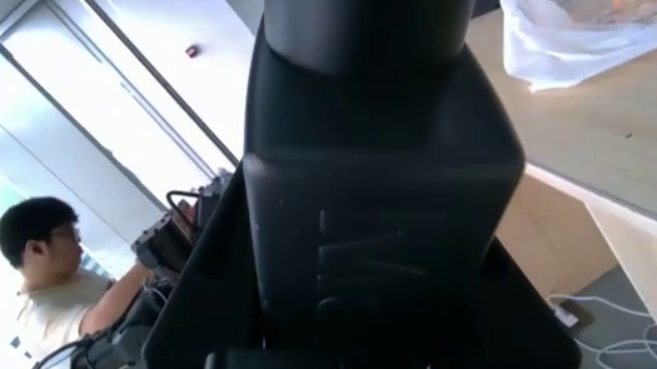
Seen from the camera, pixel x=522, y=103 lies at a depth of 18 in.
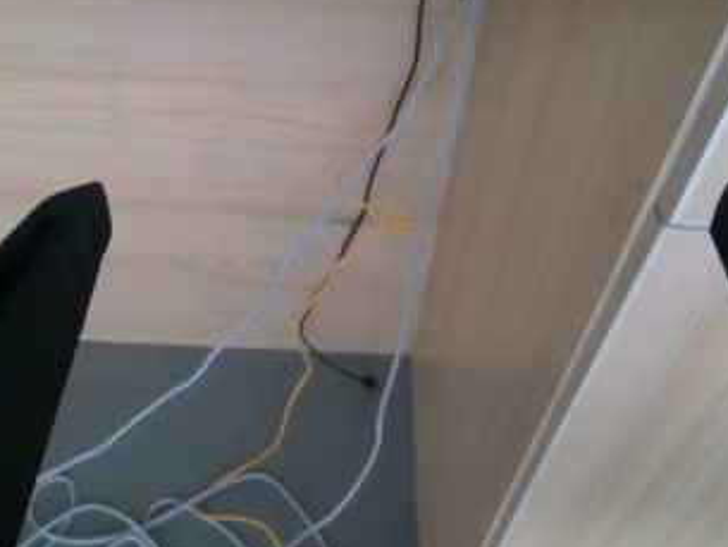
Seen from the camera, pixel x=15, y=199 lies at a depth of 43 in.
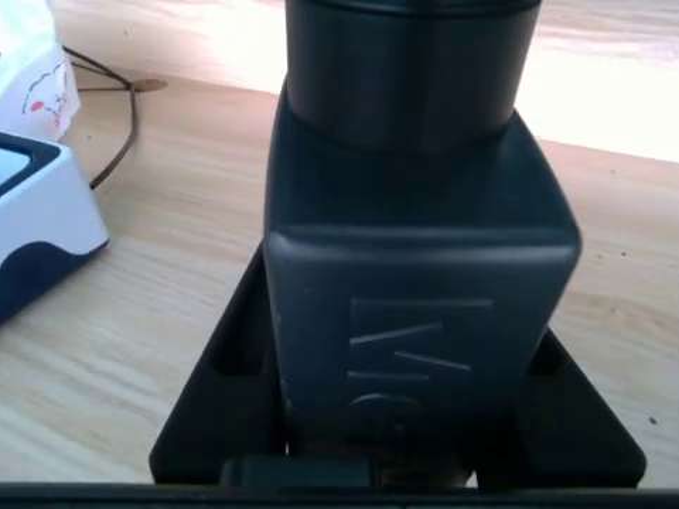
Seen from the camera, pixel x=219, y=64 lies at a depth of 22 in.
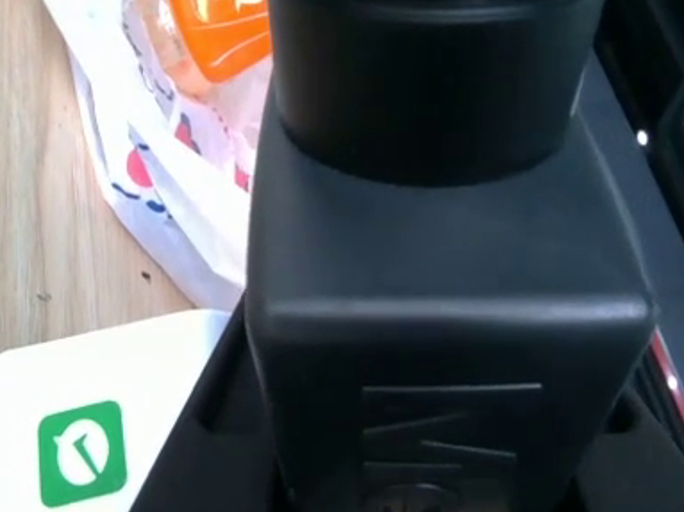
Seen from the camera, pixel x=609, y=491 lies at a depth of 3 in.
